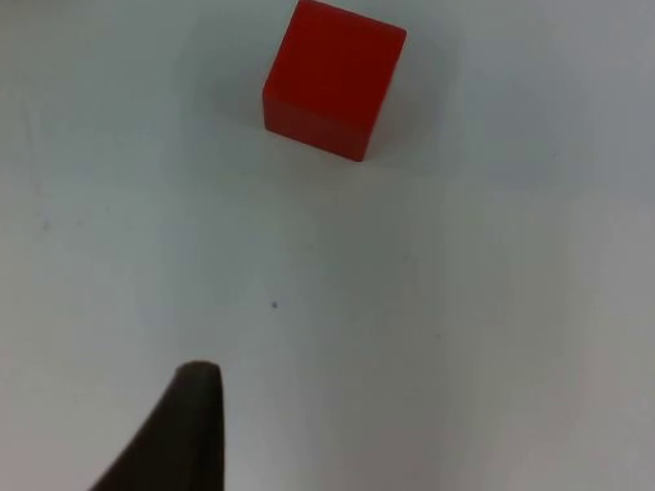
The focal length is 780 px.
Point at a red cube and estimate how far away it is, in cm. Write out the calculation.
Pixel: (335, 79)
Endpoints: (306, 145), (353, 11)
Apparent size = √((353 - 306)² + (145 - 11)²) = 142 px
Physical size ≈ 6.5 cm
Distance from the camera = focal length × physical size / apparent size = 780 × 6.5 / 142 = 35.7 cm
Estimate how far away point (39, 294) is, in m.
0.358
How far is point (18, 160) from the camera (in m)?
0.376
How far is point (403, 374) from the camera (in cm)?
34.4
